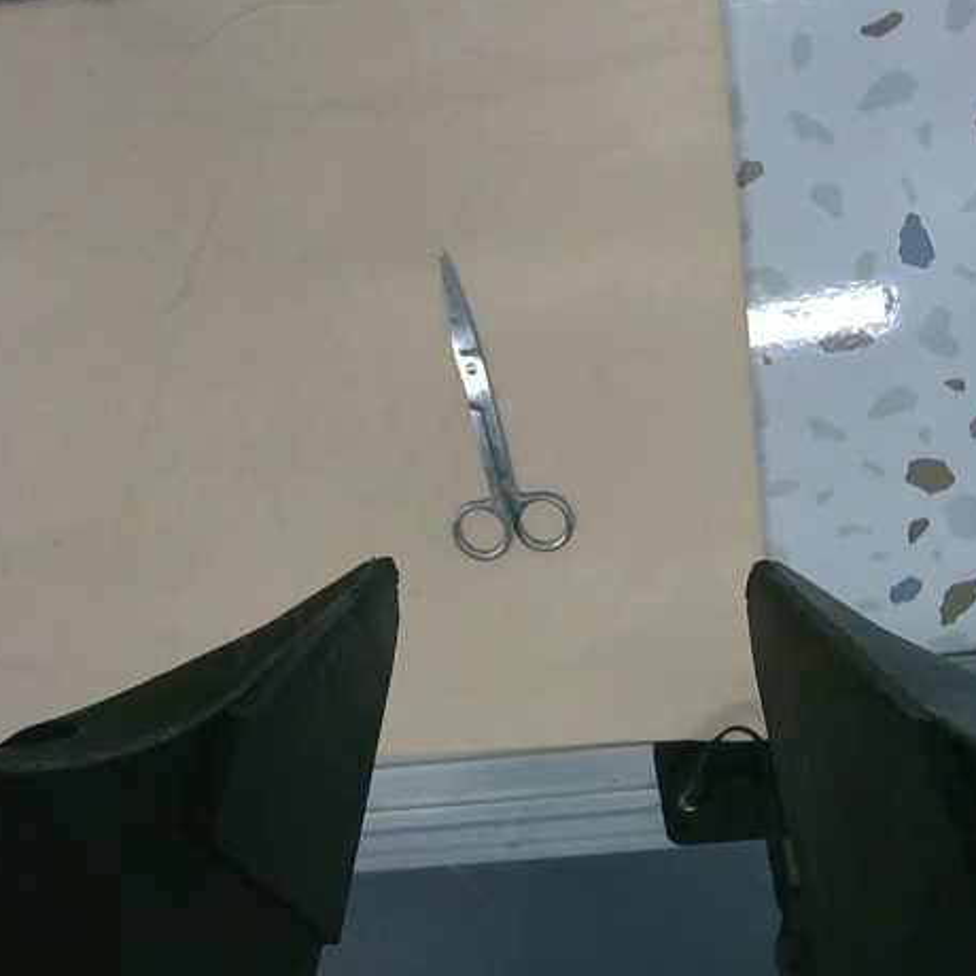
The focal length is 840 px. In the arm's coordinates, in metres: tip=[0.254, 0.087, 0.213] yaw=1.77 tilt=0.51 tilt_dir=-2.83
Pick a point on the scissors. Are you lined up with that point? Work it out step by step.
Scissors: at (503, 503)
Going straight down, the gripper lands at: (608, 342)
Offset right in the picture: about -0.045 m
Offset up in the picture: about -0.073 m
Picture right, in the arm's axes = (cos(yaw), sin(yaw)) = (cos(1.77), sin(1.77)) = (-0.198, 0.980)
Picture up, in the arm's axes = (-sin(yaw), cos(yaw)) = (-0.980, -0.198)
Move = offset right * picture right + offset up * picture up = -0.045 * (-0.198, 0.980) + (-0.073) * (-0.980, -0.198) = (0.080, -0.030) m
New position = tip + move = (0.254, 0.087) + (0.080, -0.030) = (0.334, 0.057) m
Length of the move = sqrt(0.080^2 + (-0.030)^2) = 0.085 m
Lined up (within 0.02 m)? 0.085 >= 0.02, so no
